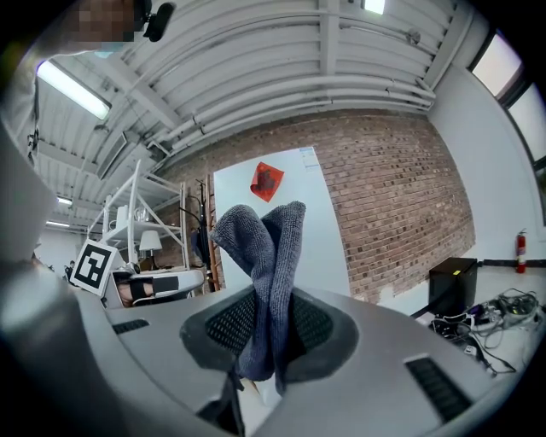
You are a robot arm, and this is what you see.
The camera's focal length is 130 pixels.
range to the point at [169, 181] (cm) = 153.5
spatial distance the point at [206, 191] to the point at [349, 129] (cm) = 161.8
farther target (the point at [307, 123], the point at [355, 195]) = point at [307, 123]
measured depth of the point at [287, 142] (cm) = 127.1
